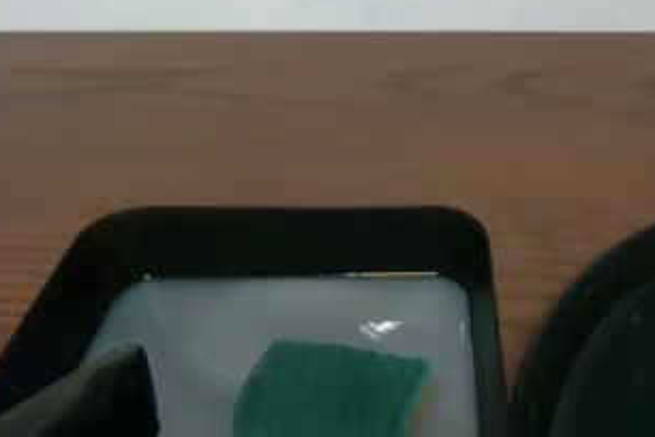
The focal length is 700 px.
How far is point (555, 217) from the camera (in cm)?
39.0
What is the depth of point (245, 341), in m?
0.310
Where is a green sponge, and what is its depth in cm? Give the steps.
Position in the image: (328, 401)
Edge pixels: (234, 431), (409, 431)
Apparent size = 409 − 234 = 175 px
Real size ≈ 6.1 cm
Distance = focal length × real size / apparent size = 700 × 6.1 / 175 = 24.4 cm
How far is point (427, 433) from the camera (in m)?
0.270
